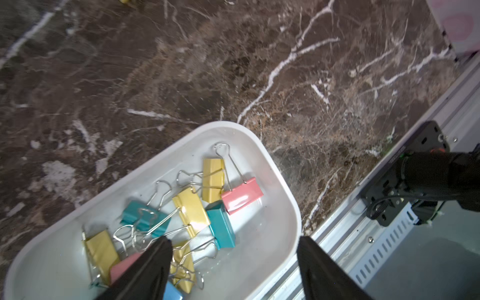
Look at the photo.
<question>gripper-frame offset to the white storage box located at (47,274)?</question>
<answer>The gripper should go 17.0 cm left, 7.6 cm down and 2.6 cm forward.</answer>
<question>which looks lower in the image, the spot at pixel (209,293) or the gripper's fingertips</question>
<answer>The spot at pixel (209,293) is lower in the image.</answer>
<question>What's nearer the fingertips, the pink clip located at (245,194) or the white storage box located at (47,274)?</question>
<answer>It would be the pink clip.</answer>
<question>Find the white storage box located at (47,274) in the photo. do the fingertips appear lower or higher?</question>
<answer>The fingertips are higher in the photo.</answer>
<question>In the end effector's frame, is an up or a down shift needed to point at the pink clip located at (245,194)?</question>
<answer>For pointing at the pink clip located at (245,194), the required vertical shift in the gripper's own frame is down.</answer>
